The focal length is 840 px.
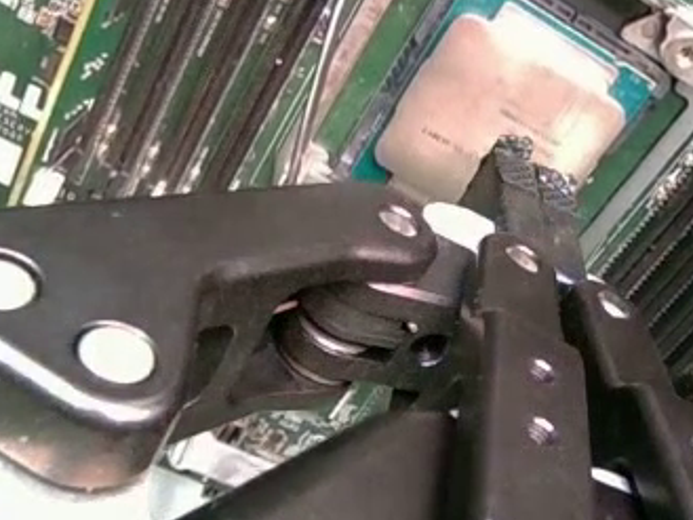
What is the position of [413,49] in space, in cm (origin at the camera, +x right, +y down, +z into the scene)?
(1.4, -4.4, 17.3)

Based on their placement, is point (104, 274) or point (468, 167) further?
point (468, 167)

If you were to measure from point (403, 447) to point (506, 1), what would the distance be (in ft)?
0.364

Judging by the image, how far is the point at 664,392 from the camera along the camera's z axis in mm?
99

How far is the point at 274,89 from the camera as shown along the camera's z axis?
0.183 meters

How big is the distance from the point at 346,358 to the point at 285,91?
8.9 centimetres

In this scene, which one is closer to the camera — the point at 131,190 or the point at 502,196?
the point at 502,196

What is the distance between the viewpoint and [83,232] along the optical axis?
82 millimetres

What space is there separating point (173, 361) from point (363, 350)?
0.042 m

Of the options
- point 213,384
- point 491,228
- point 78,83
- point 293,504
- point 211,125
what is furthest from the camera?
point 211,125

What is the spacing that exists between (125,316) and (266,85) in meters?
0.115

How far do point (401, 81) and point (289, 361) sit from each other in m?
0.085

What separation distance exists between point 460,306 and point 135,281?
0.150 ft

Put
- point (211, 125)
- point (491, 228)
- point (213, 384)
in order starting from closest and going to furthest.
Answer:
point (213, 384) < point (491, 228) < point (211, 125)

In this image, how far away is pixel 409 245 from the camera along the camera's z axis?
10.8 cm

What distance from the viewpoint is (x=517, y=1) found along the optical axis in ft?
0.533

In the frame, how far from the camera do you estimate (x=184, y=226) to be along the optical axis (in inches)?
3.58

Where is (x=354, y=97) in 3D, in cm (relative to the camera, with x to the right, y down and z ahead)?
(0.2, -3.5, 18.2)

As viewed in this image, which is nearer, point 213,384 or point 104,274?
point 104,274

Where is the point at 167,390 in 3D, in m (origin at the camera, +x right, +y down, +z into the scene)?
(-0.014, 0.011, 0.071)

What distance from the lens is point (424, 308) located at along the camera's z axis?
108 mm

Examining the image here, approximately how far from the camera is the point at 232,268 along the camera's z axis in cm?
8.9

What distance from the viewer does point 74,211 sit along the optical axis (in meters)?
0.084
